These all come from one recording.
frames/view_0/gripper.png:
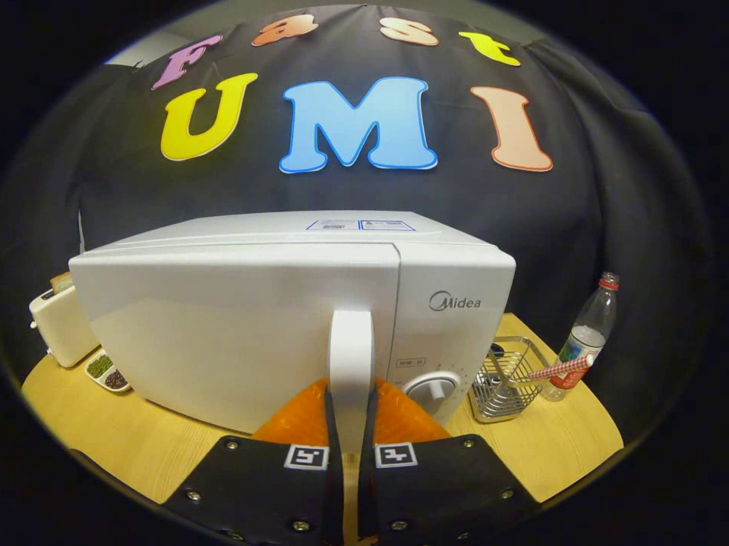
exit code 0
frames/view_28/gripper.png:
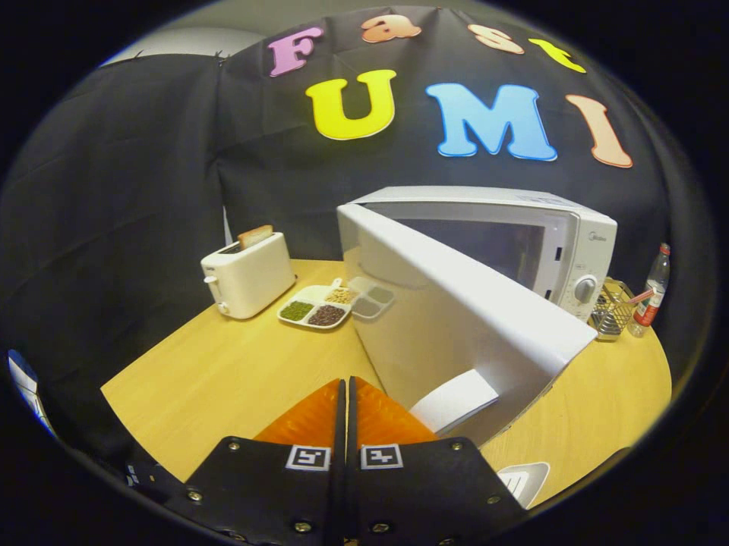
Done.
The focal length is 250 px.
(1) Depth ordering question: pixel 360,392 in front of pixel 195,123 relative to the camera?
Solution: yes
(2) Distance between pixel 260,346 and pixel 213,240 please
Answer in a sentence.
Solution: The real-world distance between pixel 260,346 and pixel 213,240 is approximately 66.5 cm.
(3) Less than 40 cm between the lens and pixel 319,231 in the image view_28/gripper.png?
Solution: no
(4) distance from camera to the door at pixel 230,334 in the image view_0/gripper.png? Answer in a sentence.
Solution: The camera sees the door at pixel 230,334 in the image view_0/gripper.png at a depth of 13.0 cm.
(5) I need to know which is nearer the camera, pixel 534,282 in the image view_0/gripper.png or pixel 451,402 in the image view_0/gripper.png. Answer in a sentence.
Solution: Between pixel 534,282 in the image view_0/gripper.png and pixel 451,402 in the image view_0/gripper.png, the one closer to the camera is pixel 451,402 in the image view_0/gripper.png.
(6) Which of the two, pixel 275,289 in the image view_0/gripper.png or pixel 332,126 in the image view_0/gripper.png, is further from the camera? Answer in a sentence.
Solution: Ranking pixel 275,289 in the image view_0/gripper.png and pixel 332,126 in the image view_0/gripper.png by depth, the farther comes out as pixel 332,126 in the image view_0/gripper.png.
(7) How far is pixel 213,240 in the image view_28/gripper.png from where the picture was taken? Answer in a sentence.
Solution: Along the camera's viewing axis, pixel 213,240 in the image view_28/gripper.png is 85.5 cm out.
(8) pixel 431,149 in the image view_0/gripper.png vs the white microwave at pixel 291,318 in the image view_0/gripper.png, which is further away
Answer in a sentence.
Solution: Looking at pixel 431,149 in the image view_0/gripper.png and the white microwave at pixel 291,318 in the image view_0/gripper.png, the one further back is pixel 431,149 in the image view_0/gripper.png.
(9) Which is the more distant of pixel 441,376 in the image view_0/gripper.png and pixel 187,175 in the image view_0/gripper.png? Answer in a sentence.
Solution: Between pixel 441,376 in the image view_0/gripper.png and pixel 187,175 in the image view_0/gripper.png, the object deeper in the scene is pixel 187,175 in the image view_0/gripper.png.
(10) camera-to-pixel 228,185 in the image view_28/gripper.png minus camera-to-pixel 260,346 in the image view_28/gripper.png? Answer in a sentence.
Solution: The depth offset of pixel 228,185 in the image view_28/gripper.png relative to pixel 260,346 in the image view_28/gripper.png is 39.7 cm.
